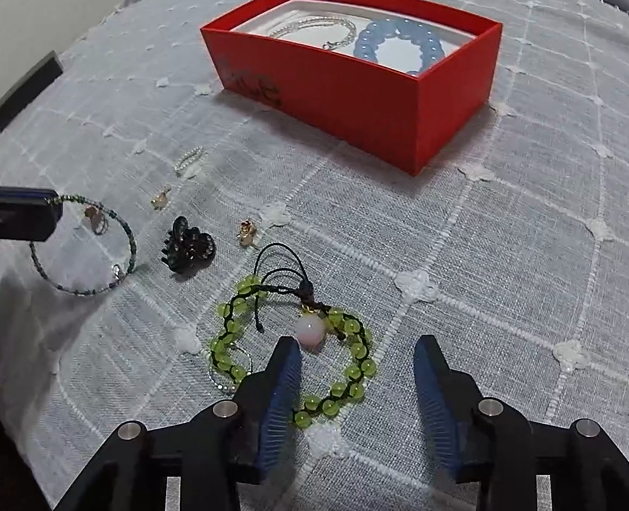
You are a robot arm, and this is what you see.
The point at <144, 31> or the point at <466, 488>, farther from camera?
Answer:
the point at <144, 31>
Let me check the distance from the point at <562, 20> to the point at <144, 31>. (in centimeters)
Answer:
59.9 cm
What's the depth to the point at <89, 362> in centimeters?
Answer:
14.0 cm
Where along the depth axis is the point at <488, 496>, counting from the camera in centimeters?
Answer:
4.7 cm
